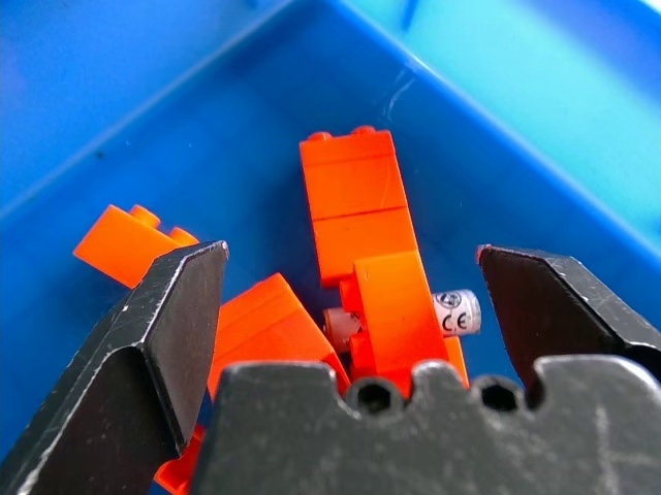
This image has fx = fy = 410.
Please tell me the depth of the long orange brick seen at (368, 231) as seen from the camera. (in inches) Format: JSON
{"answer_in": 4.9}
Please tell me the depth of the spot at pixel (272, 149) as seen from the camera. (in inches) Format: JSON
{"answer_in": 6.2}
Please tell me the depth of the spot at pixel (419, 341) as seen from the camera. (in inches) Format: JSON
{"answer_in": 4.2}
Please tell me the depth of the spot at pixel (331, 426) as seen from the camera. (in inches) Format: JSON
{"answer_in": 1.9}
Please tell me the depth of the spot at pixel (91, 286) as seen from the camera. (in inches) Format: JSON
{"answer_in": 5.3}
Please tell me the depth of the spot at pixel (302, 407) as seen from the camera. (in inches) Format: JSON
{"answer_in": 2.0}
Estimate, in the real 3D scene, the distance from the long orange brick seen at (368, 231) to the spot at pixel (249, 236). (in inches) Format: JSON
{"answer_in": 1.8}
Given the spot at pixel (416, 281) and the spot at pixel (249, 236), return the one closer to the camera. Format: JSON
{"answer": "spot at pixel (416, 281)"}
